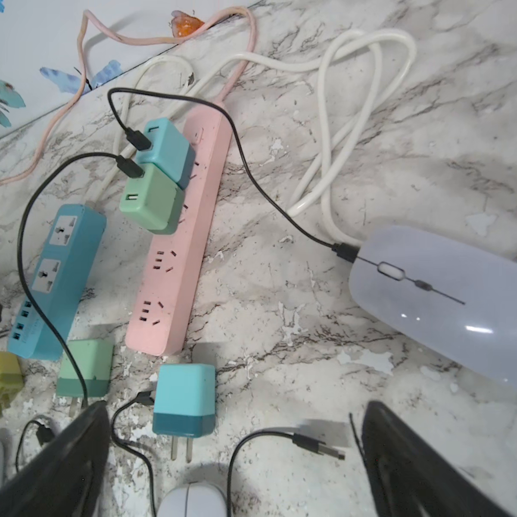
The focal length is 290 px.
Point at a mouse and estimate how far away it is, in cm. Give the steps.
Pixel: (480, 307)
Edges: (449, 358), (493, 254)
Apparent size = √((493 - 449)² + (358 - 254)²) = 113 px
True size ≈ 5.7 cm
Depth = focal length × true size / apparent size = 290 × 5.7 / 113 = 14.6 cm
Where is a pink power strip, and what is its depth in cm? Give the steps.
Pixel: (158, 324)
Edges: (151, 354), (215, 111)
Apparent size = √((215 - 151)² + (354 - 111)²) = 251 px
True size ≈ 21.7 cm
Depth = focal length × true size / apparent size = 290 × 21.7 / 251 = 25.1 cm
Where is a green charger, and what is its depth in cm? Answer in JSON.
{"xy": [92, 352], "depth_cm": 25.5}
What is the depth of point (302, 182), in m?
0.24
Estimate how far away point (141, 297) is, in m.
0.25
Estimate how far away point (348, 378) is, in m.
0.19
